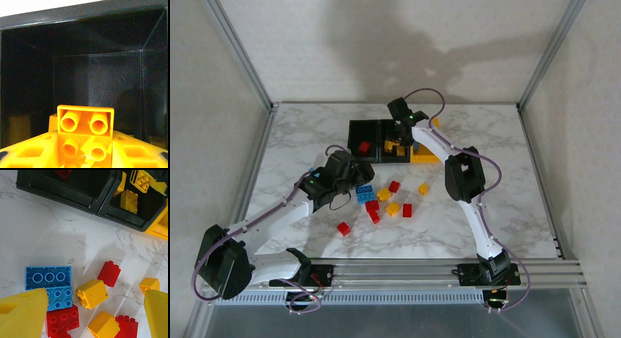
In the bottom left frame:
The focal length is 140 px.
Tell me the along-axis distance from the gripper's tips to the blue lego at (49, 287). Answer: 2.9 inches
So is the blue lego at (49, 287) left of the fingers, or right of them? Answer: left
